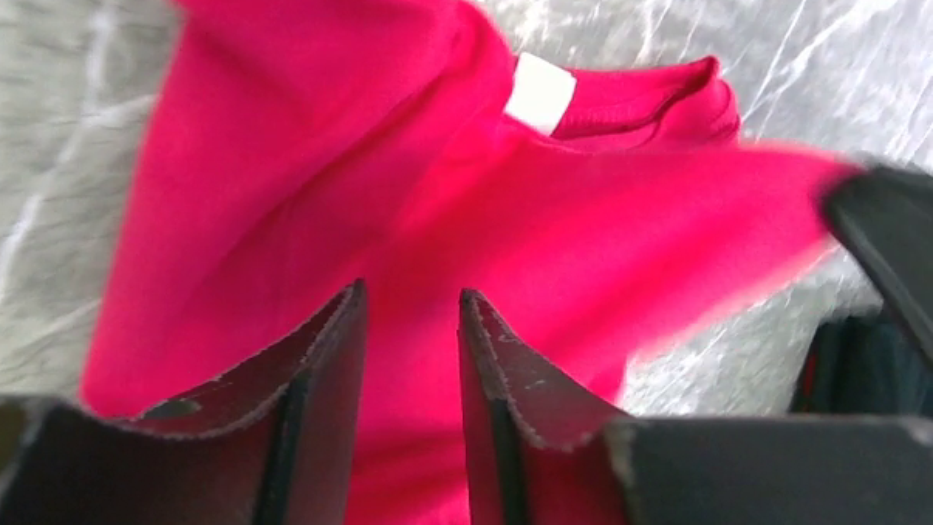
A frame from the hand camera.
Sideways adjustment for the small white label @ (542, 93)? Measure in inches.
right by 1.6in

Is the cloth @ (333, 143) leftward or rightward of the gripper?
left

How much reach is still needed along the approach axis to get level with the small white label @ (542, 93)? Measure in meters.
0.086m

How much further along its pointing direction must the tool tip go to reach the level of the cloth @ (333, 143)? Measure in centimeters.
3.7cm

